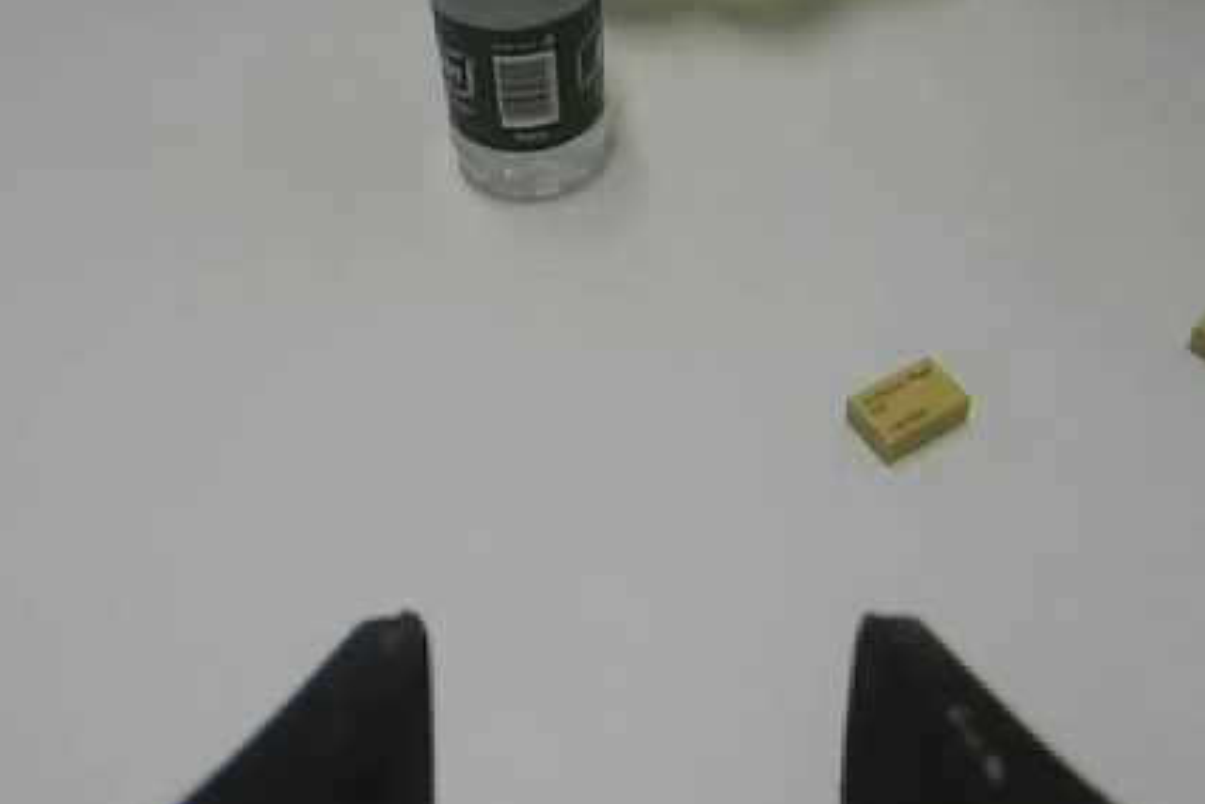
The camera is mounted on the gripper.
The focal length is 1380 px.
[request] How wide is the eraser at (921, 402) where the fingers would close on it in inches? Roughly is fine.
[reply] 1 inch
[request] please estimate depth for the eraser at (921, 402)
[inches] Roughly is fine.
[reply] 17 inches
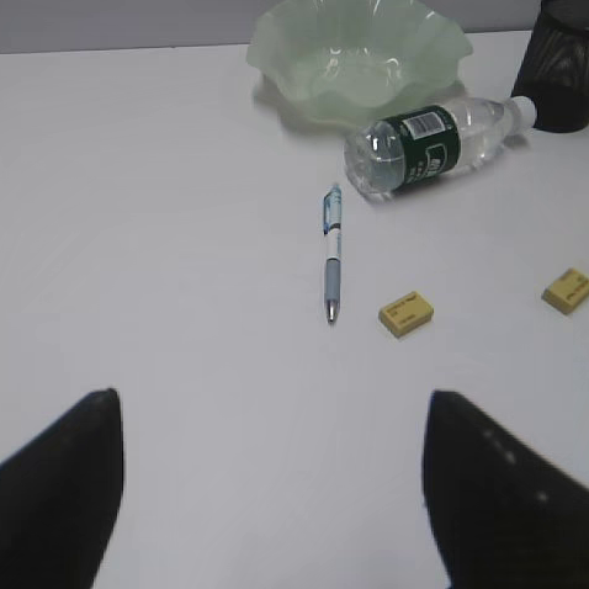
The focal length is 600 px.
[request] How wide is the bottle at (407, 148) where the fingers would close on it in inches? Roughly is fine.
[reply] 2 inches
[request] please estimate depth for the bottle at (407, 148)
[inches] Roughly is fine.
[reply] 19 inches
